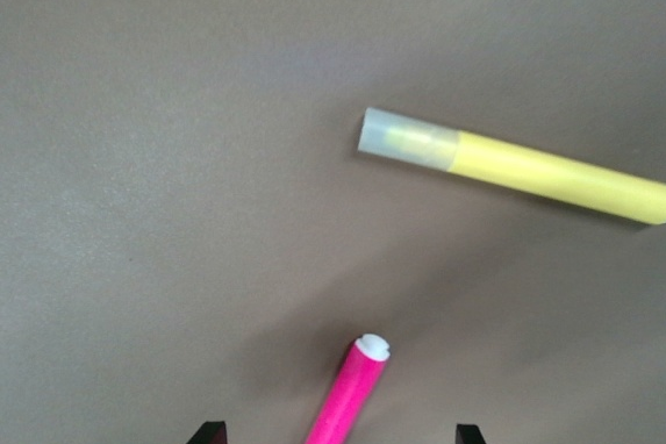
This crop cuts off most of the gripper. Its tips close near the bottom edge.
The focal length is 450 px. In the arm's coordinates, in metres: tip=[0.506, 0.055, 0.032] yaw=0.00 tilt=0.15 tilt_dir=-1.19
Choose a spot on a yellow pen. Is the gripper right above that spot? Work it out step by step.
Yellow pen: pixel (523, 167)
Spot straight below the gripper: (344, 398)
Gap right in the image: about 0.070 m
Gap up in the image: about 0.095 m
Image right, in the arm's axes = (cos(yaw), sin(yaw)) = (cos(0.00), sin(0.00)) = (1.000, 0.000)
Image up, in the arm's axes = (-sin(yaw), cos(yaw)) = (0.000, 1.000)
Move = gap right * image right + gap up * image up = 0.070 * (1.000, 0.000) + 0.095 * (0.000, 1.000) = (0.070, 0.095) m
Goal = tip + move = (0.506, 0.055) + (0.070, 0.095) = (0.576, 0.150) m
Distance to move = sqrt(0.070^2 + 0.095^2) = 0.118 m
Lined up (within 0.02 m)? 0.118 >= 0.02, so no
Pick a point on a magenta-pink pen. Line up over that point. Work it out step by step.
Magenta-pink pen: pixel (331, 431)
Spot straight below the gripper: (344, 398)
Gap right in the image: about -0.006 m
Gap up in the image: about -0.017 m
Image right, in the arm's axes = (cos(yaw), sin(yaw)) = (cos(0.00), sin(0.00)) = (1.000, 0.000)
Image up, in the arm's axes = (-sin(yaw), cos(yaw)) = (0.000, 1.000)
Move = gap right * image right + gap up * image up = -0.006 * (1.000, 0.000) + (-0.017) * (0.000, 1.000) = (-0.006, -0.017) m
Goal = tip + move = (0.506, 0.055) + (-0.006, -0.017) = (0.500, 0.038) m
Distance to move = sqrt((-0.006)^2 + (-0.017)^2) = 0.018 m
Lined up to begin with (within 0.02 m)? 0.018 < 0.02, so yes
